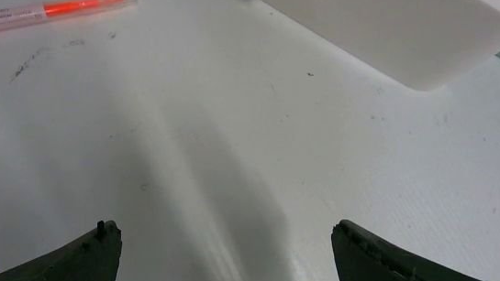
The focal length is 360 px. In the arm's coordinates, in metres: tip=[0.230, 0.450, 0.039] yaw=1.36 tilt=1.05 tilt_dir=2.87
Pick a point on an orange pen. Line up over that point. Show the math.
Orange pen: pixel (0, 19)
Spot straight below the gripper: (216, 234)
Gap right in the picture ≈ -0.123 m
Gap up in the picture ≈ 0.120 m
Picture right, in the arm's axes = (cos(yaw), sin(yaw)) = (cos(1.36), sin(1.36)) = (0.209, 0.978)
Picture up, in the arm's axes = (-sin(yaw), cos(yaw)) = (-0.978, 0.209)
Move = gap right × picture right + gap up × picture up = -0.123 × (0.209, 0.978) + 0.120 × (-0.978, 0.209) = (-0.143, -0.095) m
Goal = tip + move = (0.230, 0.450) + (-0.143, -0.095) = (0.087, 0.355) m
Distance to move = √((-0.143)² + (-0.095)²) = 0.172 m
Already lined up (within 0.02 m)? 0.172 ≥ 0.02, so no
